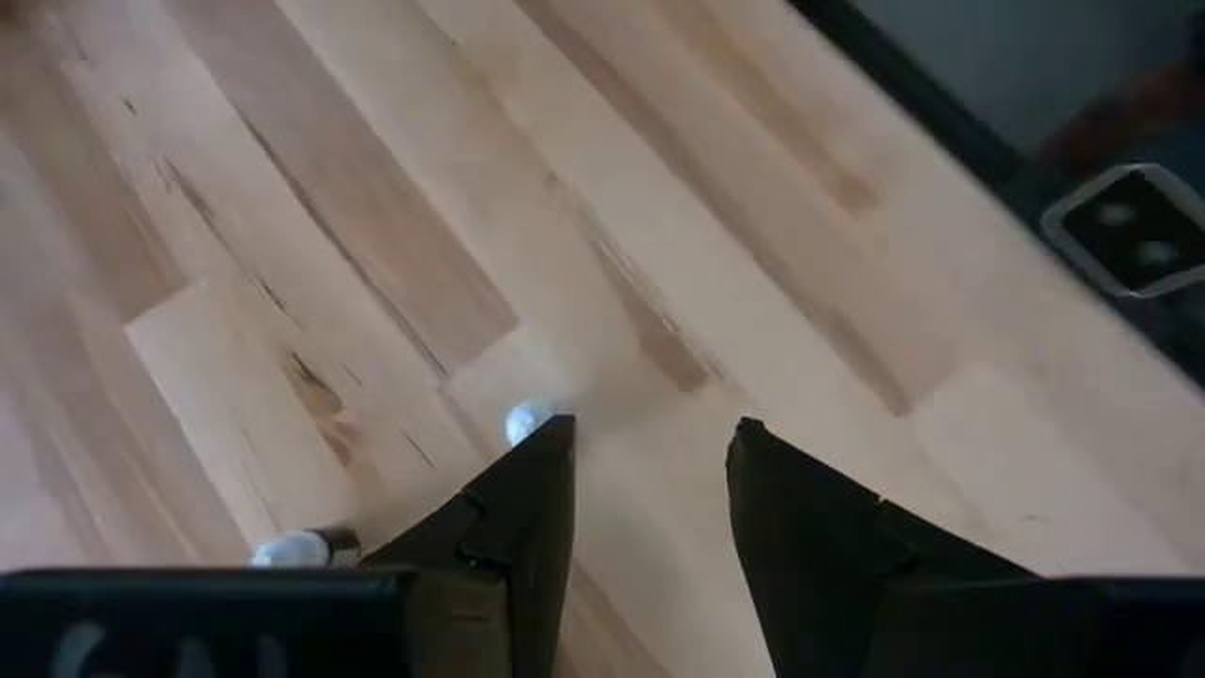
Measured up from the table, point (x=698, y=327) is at 0.000 metres.
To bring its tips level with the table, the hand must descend 0.125 metres.
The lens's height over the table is 0.236 metres.
